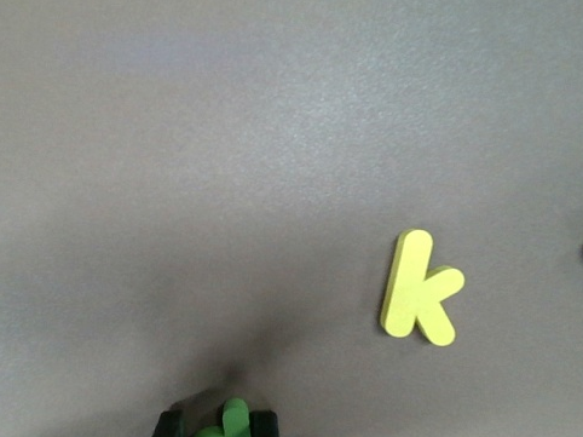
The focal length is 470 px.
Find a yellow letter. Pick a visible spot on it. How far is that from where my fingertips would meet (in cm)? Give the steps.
Where the fingertips would meet: at (218, 436), depth ≈ 16.4 cm
Yellow letter: at (417, 291), depth ≈ 14.2 cm
Ahead = object depth - fingertip depth = 14.2 - 16.4 = -2.2 cm
Right of the fingertips ≈ 6.2 cm
Down from the fingertips ≈ -5.2 cm
Distance = √(ahead² + right² + down²) = √((-2.2)² + 6.2² + (-5.2)²) = 8.4 cm
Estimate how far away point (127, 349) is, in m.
0.154
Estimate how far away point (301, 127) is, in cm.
14.4
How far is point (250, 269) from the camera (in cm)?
15.0
